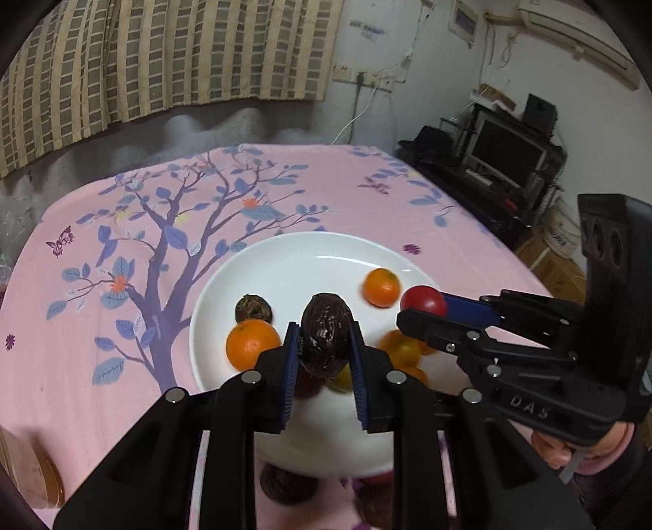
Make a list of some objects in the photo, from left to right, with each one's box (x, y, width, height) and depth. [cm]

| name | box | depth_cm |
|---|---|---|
| white plate | [189, 232, 274, 245] | 16.3 |
| yellow cherry tomato | [327, 364, 26, 28] | 17.7 |
| black computer monitor | [467, 115, 79, 73] | 99.3 |

